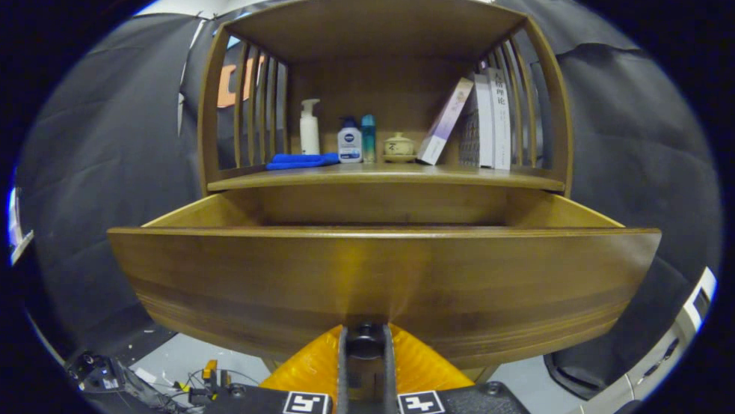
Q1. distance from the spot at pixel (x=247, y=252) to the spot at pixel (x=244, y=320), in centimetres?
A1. 6.5

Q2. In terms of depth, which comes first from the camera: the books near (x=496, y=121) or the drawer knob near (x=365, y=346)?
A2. drawer knob

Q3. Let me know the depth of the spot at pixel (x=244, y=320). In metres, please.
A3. 0.140

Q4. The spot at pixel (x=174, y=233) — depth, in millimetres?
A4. 129

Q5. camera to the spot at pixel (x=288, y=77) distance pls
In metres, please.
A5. 0.596

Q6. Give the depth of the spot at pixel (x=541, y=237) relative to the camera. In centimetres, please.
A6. 11.6

